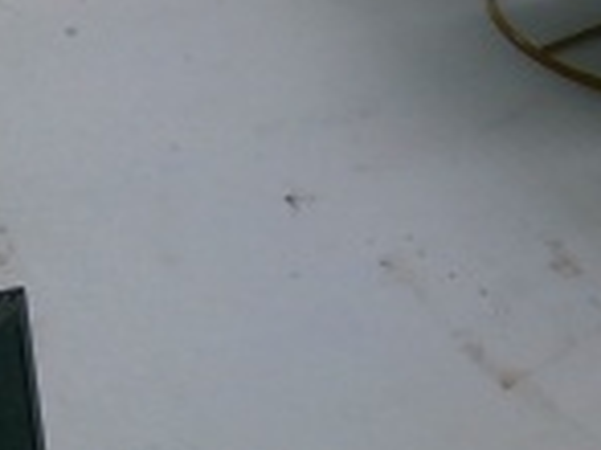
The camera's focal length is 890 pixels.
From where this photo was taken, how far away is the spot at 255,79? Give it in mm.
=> 443 mm.
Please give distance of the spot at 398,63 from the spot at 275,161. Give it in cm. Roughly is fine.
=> 11 cm.
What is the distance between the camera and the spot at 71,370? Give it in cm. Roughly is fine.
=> 30 cm.
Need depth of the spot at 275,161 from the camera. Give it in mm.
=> 396 mm.
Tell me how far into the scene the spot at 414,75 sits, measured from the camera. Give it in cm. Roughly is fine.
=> 46 cm.
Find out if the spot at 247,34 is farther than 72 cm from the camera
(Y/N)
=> N.
